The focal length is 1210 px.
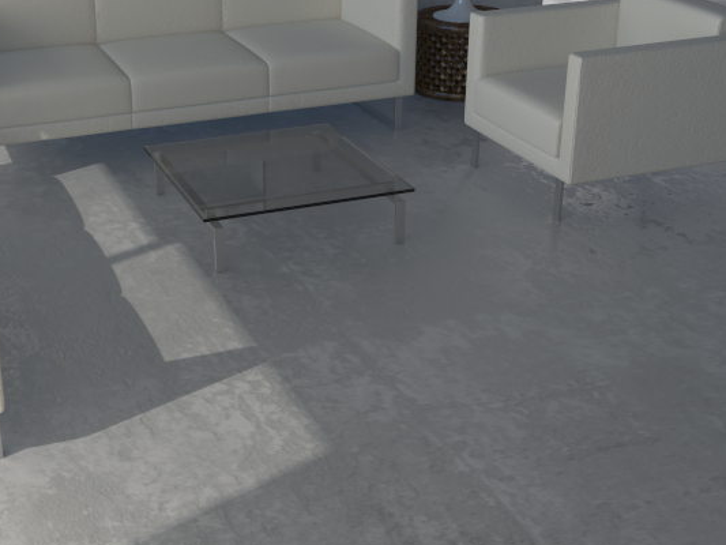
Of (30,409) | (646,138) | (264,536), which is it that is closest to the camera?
(264,536)

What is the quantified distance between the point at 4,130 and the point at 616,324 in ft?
7.81

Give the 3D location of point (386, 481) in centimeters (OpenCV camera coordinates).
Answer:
(5, 48, 281)

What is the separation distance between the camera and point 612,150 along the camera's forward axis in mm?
4171

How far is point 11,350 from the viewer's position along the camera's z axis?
3.34 m

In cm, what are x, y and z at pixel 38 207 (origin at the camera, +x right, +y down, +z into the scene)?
(-119, -24, 434)

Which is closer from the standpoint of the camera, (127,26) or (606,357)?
(606,357)

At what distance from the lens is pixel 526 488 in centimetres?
281

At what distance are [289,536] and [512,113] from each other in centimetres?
221

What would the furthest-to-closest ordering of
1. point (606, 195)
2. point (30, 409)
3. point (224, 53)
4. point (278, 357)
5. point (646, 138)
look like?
point (224, 53), point (606, 195), point (646, 138), point (278, 357), point (30, 409)

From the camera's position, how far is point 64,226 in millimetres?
4176

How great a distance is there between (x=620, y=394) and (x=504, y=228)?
113 centimetres

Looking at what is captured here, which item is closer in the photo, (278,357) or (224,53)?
(278,357)

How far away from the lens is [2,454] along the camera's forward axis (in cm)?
284

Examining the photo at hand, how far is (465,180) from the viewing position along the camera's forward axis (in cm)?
465

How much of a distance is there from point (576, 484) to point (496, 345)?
2.22 ft

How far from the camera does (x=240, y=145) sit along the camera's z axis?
4417 millimetres

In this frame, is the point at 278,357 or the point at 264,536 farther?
the point at 278,357

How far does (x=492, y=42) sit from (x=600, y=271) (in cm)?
113

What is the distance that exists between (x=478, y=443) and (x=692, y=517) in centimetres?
51

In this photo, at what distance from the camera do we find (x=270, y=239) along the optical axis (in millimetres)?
4103

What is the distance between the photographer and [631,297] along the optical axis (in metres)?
3.73

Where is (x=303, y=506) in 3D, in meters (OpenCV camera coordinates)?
(-0.14, 0.52, 2.71)
